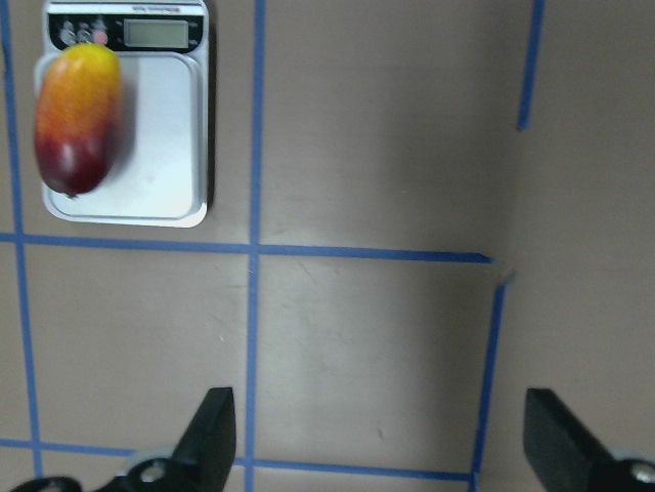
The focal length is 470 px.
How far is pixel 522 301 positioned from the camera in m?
0.459

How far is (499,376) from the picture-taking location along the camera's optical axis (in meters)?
0.474

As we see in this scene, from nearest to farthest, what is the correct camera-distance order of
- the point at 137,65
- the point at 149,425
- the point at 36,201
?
the point at 137,65 < the point at 36,201 < the point at 149,425

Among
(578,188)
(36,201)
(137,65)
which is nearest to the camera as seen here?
(137,65)

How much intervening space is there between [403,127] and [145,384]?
368 millimetres

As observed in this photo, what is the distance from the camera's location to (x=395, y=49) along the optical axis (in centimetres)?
42.3

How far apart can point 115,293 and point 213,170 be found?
162mm

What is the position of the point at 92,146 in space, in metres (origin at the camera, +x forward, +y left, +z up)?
(0.371, 0.186, 0.080)

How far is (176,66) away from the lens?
406mm

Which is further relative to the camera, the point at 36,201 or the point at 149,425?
the point at 149,425

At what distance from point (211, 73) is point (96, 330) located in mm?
283

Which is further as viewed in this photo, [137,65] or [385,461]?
[385,461]

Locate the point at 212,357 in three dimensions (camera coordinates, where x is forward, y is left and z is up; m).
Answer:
(0.487, 0.121, -0.112)

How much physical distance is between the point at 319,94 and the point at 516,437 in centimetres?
39.2

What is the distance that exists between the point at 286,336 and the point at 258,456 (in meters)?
0.138

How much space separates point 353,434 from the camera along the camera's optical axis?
0.494 meters

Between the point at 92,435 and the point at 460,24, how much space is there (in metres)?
0.552

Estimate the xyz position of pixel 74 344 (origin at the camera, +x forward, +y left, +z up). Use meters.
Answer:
(0.492, 0.266, -0.101)

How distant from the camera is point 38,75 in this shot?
0.409 m

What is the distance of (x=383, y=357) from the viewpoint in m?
0.477

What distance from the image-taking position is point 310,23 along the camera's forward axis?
0.423m

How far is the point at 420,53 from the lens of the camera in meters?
0.423
